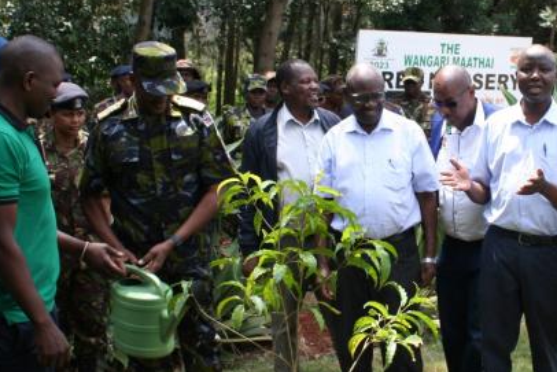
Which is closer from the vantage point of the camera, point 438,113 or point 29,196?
point 29,196

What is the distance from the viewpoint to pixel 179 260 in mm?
3890

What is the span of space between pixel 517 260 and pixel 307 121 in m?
1.49

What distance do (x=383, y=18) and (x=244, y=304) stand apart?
12527mm

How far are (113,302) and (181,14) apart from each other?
34.2 ft

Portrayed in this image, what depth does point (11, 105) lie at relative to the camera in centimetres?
293

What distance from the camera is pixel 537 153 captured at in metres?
3.94

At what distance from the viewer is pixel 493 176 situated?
4.12 metres

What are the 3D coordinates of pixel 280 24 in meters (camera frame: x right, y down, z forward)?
(0.04, -2.67, 13.94)

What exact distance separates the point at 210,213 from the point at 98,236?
528 mm

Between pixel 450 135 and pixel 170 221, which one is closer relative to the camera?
pixel 170 221

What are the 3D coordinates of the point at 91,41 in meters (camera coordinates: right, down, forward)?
(-2.05, -1.59, 9.59)

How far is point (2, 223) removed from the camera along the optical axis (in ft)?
9.19

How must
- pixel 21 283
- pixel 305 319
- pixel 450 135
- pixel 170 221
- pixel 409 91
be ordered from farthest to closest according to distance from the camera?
pixel 409 91 → pixel 305 319 → pixel 450 135 → pixel 170 221 → pixel 21 283

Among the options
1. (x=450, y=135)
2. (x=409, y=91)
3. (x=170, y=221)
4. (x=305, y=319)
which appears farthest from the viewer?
(x=409, y=91)

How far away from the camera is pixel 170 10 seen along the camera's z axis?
43.8 feet

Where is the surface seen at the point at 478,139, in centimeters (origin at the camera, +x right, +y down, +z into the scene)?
(105, -25, 437)

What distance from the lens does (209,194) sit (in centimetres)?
389

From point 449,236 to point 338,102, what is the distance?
341cm

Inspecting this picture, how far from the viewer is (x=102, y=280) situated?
16.8 feet

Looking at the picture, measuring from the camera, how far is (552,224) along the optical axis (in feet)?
12.8

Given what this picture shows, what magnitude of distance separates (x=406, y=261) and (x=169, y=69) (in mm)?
1601

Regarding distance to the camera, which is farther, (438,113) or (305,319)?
(305,319)
